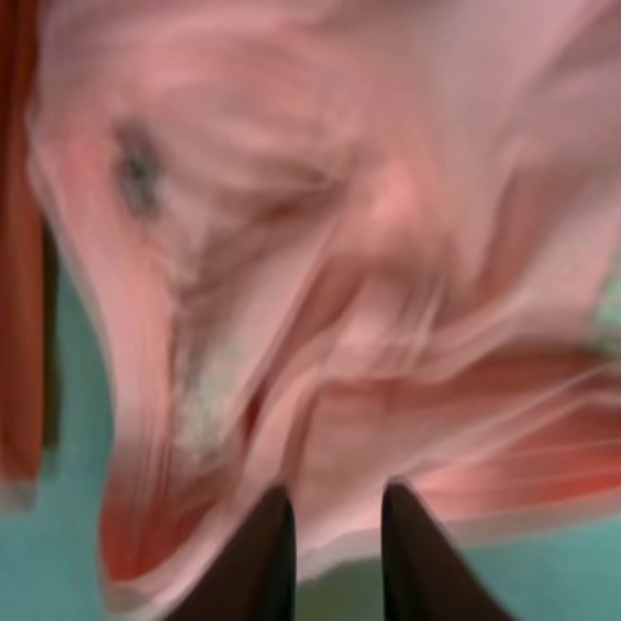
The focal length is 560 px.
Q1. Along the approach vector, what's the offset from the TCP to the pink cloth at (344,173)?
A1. Roughly 10.1 cm ahead of the tips.

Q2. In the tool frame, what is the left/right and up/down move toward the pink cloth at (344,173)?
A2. Shift 0.1 cm to the right and 3.5 cm up.

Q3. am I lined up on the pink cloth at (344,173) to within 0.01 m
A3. no

